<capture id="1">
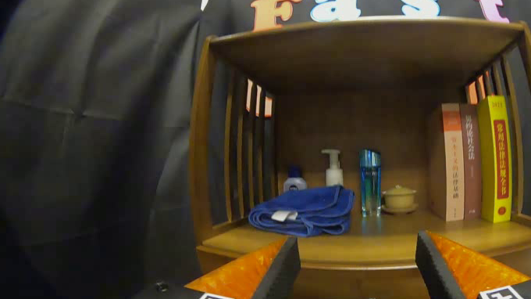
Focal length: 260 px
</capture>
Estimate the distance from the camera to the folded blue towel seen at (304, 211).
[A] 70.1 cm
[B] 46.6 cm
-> [B] 46.6 cm
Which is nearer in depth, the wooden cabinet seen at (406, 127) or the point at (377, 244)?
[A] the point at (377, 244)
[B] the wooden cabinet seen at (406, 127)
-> [A] the point at (377, 244)
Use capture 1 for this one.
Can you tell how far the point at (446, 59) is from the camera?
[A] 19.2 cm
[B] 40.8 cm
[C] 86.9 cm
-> [B] 40.8 cm
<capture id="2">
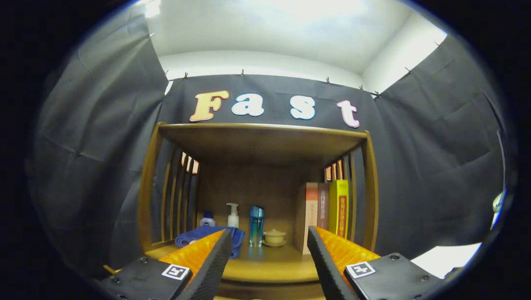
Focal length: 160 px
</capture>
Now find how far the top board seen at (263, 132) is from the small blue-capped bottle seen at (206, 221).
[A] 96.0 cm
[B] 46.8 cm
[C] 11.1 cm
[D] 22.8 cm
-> [B] 46.8 cm
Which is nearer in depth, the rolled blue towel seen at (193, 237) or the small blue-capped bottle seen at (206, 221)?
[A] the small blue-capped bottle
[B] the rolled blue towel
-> [B] the rolled blue towel
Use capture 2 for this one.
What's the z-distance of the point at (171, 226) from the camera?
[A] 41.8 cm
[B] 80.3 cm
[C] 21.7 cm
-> [A] 41.8 cm
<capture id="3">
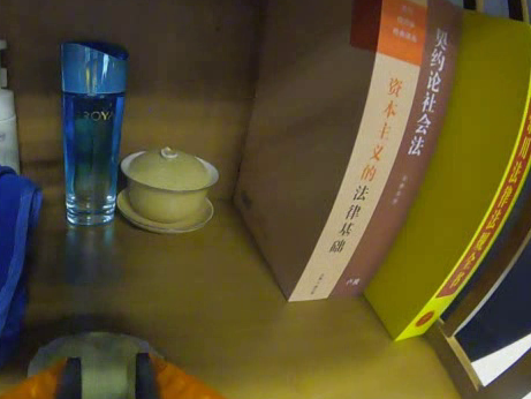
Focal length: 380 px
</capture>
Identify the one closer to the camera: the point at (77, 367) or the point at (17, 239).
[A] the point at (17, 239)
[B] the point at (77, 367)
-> [B] the point at (77, 367)
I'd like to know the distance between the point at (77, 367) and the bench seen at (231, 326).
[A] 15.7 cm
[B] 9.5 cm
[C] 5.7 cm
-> [A] 15.7 cm
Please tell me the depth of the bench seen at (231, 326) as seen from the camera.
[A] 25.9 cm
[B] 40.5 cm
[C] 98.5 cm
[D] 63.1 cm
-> [A] 25.9 cm
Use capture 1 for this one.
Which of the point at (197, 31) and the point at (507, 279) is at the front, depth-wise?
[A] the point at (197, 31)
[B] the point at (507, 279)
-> [B] the point at (507, 279)
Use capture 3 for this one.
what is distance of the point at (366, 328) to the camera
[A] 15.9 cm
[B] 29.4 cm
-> [B] 29.4 cm
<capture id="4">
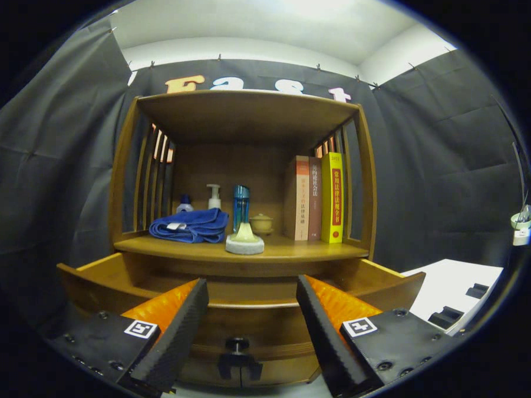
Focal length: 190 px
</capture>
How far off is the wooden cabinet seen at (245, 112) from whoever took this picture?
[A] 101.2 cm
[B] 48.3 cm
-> [B] 48.3 cm
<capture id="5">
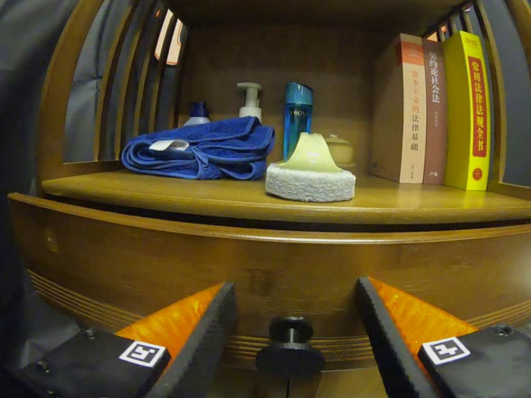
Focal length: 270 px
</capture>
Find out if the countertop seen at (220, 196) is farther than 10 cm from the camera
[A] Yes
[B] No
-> [A] Yes
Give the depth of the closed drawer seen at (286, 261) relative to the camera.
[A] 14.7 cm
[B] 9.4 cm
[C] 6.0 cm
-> [A] 14.7 cm
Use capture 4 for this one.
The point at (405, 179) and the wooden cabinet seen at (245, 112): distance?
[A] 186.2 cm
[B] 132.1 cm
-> [B] 132.1 cm
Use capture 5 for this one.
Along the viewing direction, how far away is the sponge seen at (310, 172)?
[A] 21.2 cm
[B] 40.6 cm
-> [A] 21.2 cm
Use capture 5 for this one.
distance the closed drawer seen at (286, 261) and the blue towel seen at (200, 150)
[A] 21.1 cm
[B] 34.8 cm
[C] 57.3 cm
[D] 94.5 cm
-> [A] 21.1 cm
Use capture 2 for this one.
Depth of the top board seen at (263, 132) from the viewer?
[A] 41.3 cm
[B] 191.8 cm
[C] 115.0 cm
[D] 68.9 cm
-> [A] 41.3 cm
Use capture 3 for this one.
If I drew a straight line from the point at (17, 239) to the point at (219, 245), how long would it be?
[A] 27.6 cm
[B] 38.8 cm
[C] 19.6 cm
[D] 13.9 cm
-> [C] 19.6 cm
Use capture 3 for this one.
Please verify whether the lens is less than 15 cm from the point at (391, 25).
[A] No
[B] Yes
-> [A] No
